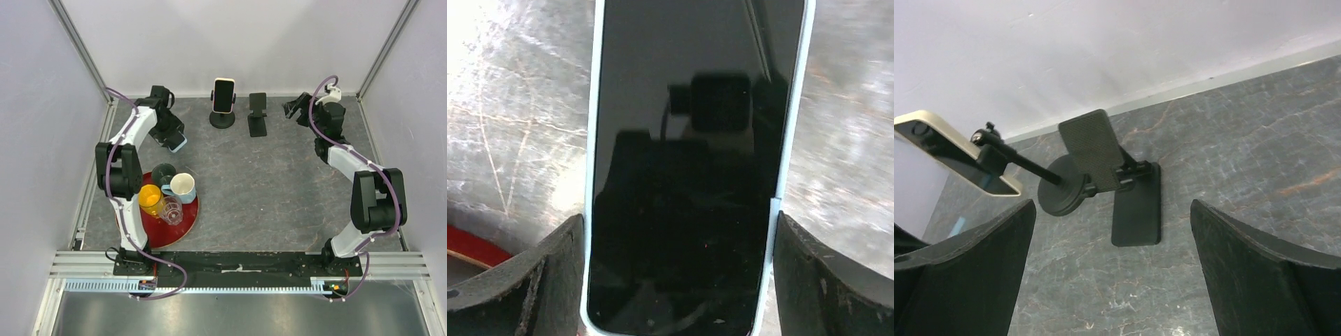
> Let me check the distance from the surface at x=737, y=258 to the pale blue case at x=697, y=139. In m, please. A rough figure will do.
Somewhere around 0.05 m.
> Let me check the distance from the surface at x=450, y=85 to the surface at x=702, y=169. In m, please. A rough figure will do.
Somewhere around 0.13 m.
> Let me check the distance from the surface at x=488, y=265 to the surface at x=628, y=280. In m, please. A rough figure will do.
Somewhere around 0.10 m.
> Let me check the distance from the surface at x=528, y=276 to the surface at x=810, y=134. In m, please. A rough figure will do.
Somewhere around 0.19 m.
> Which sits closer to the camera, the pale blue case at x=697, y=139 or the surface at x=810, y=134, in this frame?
the pale blue case at x=697, y=139
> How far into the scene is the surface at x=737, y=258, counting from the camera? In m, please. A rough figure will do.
I'd say 0.14 m.
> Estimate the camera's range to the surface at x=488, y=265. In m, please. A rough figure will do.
That's 0.20 m.
